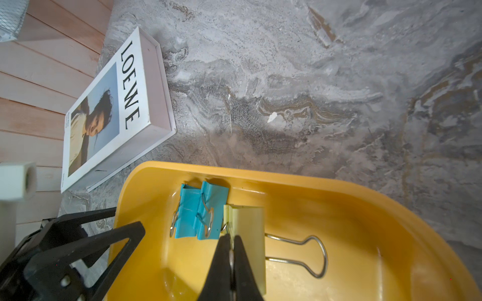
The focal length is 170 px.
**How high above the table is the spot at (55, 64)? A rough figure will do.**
5 cm

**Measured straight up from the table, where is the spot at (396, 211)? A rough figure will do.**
6 cm

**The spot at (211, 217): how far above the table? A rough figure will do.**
2 cm

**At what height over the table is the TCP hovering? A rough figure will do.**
8 cm

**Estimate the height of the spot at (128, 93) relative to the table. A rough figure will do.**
4 cm

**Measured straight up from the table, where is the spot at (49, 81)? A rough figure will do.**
5 cm

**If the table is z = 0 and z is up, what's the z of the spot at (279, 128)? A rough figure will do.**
0 cm

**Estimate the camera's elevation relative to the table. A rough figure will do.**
17 cm

